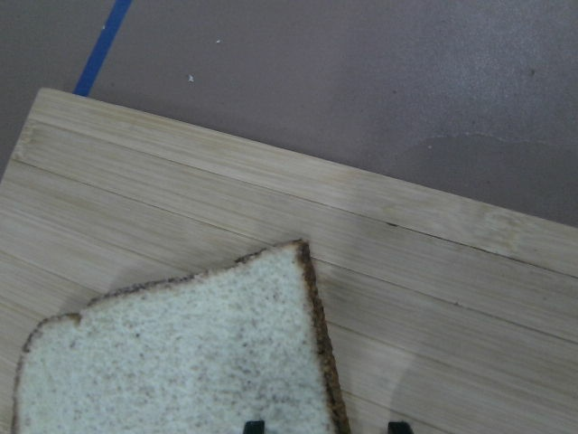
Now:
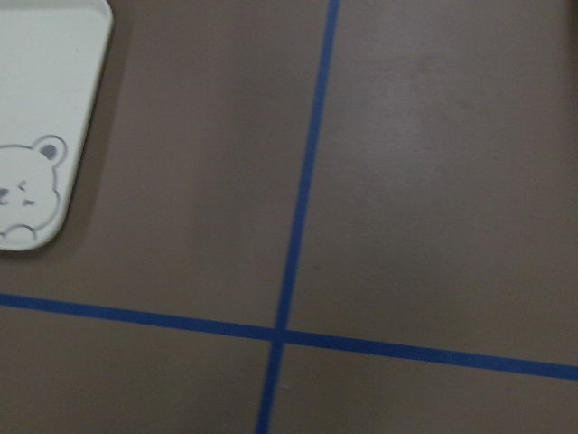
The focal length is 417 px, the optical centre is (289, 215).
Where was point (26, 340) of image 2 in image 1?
out of view
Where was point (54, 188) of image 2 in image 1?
out of view
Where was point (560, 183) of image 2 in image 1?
out of view
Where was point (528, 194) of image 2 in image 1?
out of view
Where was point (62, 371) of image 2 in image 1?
out of view
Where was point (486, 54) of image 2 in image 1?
out of view
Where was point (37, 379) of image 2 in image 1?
out of view
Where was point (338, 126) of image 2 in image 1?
out of view
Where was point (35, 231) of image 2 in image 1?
out of view
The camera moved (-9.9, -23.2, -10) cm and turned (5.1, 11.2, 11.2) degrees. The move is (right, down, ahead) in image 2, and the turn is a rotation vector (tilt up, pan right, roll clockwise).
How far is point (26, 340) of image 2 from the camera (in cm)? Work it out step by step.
In image 1: out of view, so can't triangulate
Estimated depth ≈ 34.1 cm
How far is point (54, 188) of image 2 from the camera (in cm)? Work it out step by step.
In image 1: out of view, so can't triangulate
Estimated depth ≈ 37.0 cm
